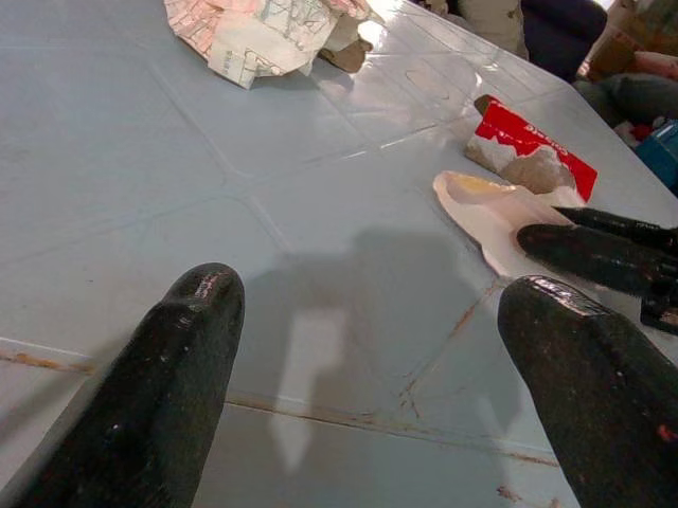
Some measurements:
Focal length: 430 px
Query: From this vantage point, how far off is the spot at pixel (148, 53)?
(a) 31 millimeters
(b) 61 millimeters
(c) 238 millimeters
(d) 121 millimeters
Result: (c)
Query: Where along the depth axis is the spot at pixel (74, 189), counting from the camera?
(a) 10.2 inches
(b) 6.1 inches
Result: (b)
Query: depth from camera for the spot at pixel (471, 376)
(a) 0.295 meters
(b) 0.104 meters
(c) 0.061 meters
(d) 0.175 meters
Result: (d)
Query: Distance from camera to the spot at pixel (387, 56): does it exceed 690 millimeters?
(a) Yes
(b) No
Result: (b)
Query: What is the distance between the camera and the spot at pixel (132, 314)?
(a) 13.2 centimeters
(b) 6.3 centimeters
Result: (a)
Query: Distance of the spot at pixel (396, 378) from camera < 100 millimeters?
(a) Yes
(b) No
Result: (b)
